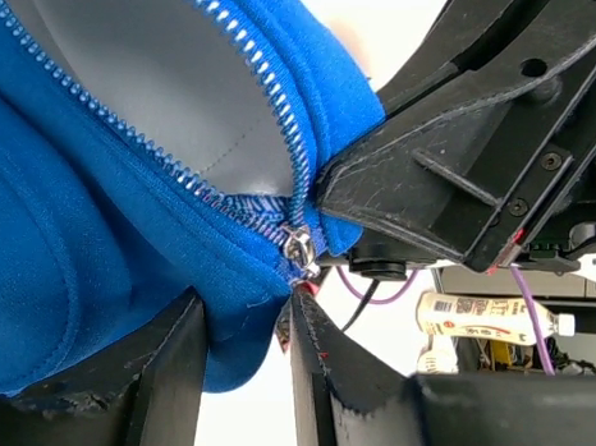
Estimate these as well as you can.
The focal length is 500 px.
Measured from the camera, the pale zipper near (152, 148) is 12.3 centimetres away.
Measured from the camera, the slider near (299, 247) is 13.7 centimetres away.
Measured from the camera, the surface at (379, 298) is 71.4 centimetres away.
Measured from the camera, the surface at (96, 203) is 13.7 centimetres away.
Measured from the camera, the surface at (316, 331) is 10.6 centimetres away.
